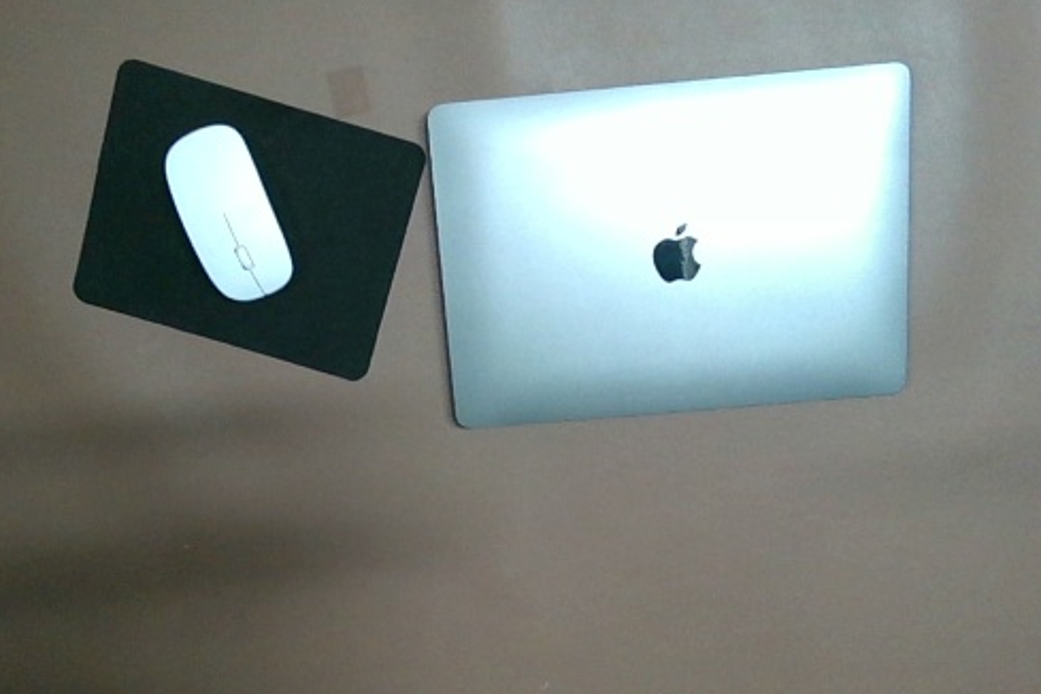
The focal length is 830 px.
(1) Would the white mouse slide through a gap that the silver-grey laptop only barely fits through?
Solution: yes
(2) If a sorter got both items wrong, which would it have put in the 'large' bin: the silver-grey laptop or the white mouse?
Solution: the white mouse
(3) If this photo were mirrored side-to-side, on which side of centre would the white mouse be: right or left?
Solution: right
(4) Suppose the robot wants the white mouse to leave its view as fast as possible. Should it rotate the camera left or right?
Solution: right
